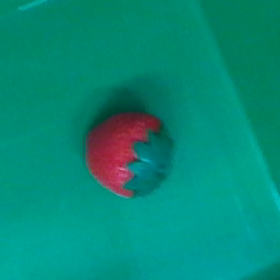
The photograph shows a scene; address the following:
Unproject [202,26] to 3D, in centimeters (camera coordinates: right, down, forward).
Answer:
(2.2, -4.0, 30.6)

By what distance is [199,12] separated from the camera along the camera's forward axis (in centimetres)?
30.5

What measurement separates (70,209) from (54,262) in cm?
2.0

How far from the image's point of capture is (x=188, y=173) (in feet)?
1.02

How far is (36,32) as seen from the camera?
0.30 meters

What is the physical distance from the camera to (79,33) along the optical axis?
0.30 m

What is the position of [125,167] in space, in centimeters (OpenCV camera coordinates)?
(-0.5, 0.9, 29.5)

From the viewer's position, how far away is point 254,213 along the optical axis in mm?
313

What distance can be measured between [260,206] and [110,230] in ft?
0.18

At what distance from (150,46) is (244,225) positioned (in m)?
0.07

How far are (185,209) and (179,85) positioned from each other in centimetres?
4.4

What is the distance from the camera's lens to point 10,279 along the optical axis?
0.31 m

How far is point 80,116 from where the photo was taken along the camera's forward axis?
307mm

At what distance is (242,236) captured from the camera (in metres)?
0.31

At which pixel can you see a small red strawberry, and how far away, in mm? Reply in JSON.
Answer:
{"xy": [129, 154], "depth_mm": 295}
